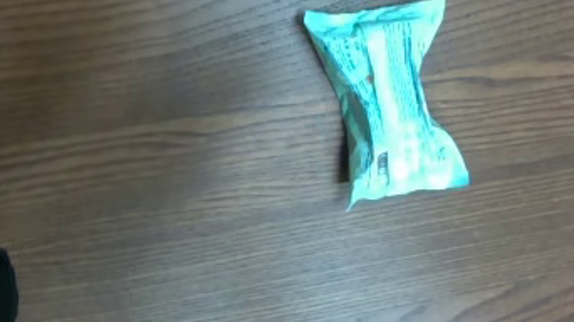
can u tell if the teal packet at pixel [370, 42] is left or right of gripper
right

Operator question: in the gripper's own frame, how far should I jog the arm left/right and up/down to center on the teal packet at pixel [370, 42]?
right by 1.9 in, down by 2.1 in

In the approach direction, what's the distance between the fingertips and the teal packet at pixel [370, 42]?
9.6 in

